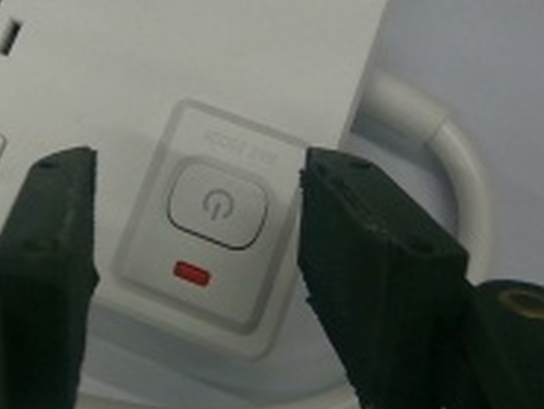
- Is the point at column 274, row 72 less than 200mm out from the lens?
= yes
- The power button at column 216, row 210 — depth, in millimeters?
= 121
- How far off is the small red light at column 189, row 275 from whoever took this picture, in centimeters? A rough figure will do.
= 12
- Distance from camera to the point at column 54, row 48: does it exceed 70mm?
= yes
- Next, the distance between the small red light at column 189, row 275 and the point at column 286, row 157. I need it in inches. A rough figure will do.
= 1
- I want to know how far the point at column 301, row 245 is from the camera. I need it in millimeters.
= 121
